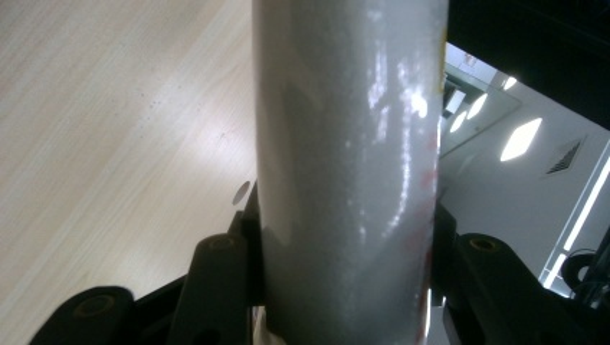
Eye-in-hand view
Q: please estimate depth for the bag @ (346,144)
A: ~6.0 centimeters
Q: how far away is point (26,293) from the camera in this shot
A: ~19.7 centimeters
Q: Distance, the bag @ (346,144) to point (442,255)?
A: ~4.0 centimeters
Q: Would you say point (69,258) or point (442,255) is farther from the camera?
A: Point (69,258)
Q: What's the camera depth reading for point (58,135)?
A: ~16.7 centimeters
